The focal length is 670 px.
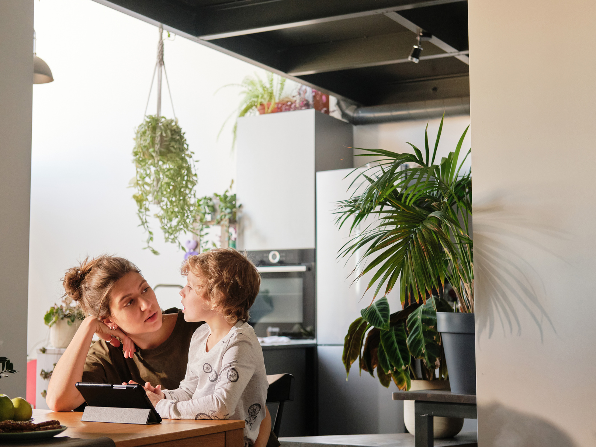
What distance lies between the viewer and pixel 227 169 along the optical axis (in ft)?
17.6

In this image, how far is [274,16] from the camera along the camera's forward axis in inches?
140

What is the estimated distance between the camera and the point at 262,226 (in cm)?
470

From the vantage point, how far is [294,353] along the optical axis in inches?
171

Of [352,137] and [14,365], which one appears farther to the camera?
[352,137]

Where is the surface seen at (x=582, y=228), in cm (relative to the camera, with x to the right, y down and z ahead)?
(96, 2, 227)

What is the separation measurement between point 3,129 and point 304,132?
2497mm

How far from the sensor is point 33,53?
101 inches

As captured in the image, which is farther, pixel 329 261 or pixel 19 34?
pixel 329 261

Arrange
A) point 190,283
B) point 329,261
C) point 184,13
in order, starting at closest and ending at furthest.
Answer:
1. point 190,283
2. point 184,13
3. point 329,261

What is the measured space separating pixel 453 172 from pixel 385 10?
111 centimetres

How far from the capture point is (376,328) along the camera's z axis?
3.34 metres

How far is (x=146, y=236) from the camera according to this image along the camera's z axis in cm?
557

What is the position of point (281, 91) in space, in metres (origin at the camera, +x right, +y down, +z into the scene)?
(-0.12, -0.99, 5.06)

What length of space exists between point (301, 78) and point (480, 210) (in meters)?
2.40

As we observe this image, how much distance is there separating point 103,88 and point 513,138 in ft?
13.5

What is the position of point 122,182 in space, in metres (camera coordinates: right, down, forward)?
(-1.47, -0.34, 5.63)

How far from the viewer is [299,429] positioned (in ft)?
14.2

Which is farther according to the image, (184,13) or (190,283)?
(184,13)

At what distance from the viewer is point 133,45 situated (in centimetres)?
559

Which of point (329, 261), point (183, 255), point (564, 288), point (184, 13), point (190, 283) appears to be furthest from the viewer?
point (183, 255)

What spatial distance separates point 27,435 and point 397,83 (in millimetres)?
4294

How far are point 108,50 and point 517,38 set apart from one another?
4.08 meters
